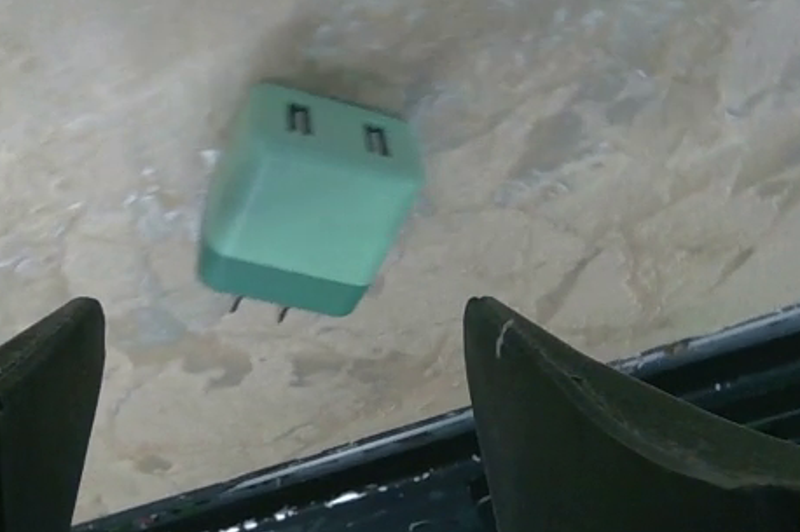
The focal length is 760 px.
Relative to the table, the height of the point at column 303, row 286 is 2.7 centimetres.
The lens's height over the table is 15.1 centimetres.
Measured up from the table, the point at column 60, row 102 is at 0.0 centimetres.
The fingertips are 5.0 centimetres off the table.
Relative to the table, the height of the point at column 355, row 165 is 2.4 centimetres.
